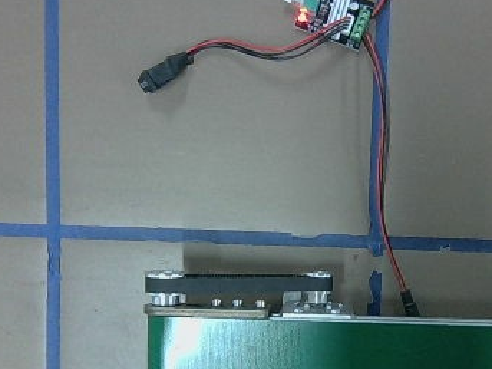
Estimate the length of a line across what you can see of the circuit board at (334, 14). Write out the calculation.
Actual span ≈ 5.1 cm
Edge pixels: (300, 2), (366, 26)
Span in pixels = √((366 − 300)² + (26 − 2)²) = 70 px
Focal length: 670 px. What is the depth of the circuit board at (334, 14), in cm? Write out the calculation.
Depth = focal length × actual span / span in pixels = 670 × 5.1 / 70 = 48.8 cm
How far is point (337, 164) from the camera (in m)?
0.49
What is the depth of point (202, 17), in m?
0.48
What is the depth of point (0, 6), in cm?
48.2
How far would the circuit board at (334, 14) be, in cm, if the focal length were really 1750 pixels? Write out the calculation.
Depth = focal length × actual span / span in pixels = 1750 × 5.1 / 70 = 127.5 cm
